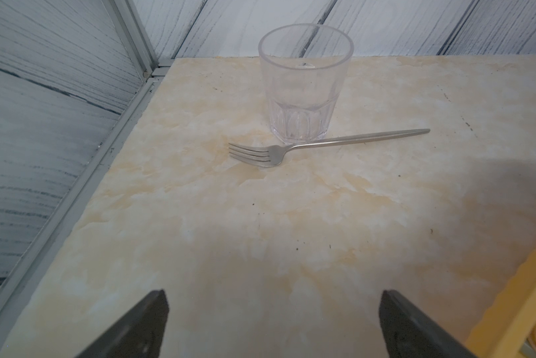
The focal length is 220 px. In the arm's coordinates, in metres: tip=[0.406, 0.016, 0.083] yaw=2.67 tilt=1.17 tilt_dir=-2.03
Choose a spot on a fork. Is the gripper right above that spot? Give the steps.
Fork: at (268, 156)
Going straight down, the gripper lands at: (267, 320)
Gap right in the image ≈ 0.003 m
Gap up in the image ≈ 0.134 m
Image right, in the arm's axes = (cos(yaw), sin(yaw)) = (cos(2.67), sin(2.67)) = (-0.891, 0.454)
Image up, in the arm's axes = (-sin(yaw), cos(yaw)) = (-0.454, -0.891)
Move = gap right × image right + gap up × image up = 0.003 × (-0.891, 0.454) + 0.134 × (-0.454, -0.891) = (-0.064, -0.118) m
New position = tip + move = (0.406, 0.016) + (-0.064, -0.118) = (0.342, -0.102) m
Length of the move = √((-0.064)² + (-0.118)²) = 0.134 m
Lined up (within 0.02 m)? 0.134 ≥ 0.02, so no
